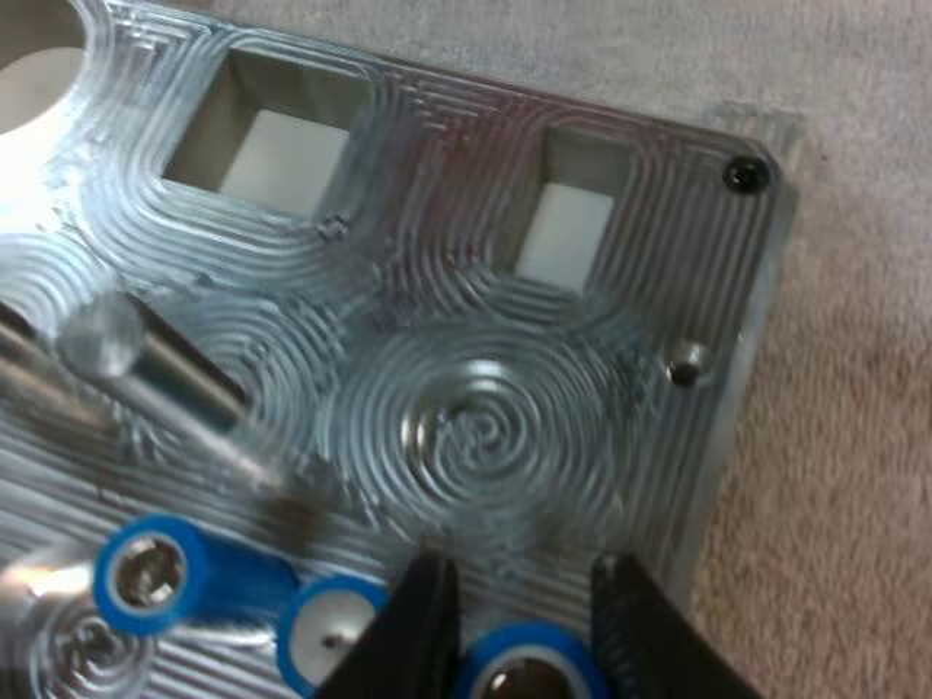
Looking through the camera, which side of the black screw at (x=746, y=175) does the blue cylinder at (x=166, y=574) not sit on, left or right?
Right.
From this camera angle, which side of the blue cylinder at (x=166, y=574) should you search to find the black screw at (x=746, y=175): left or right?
Right.
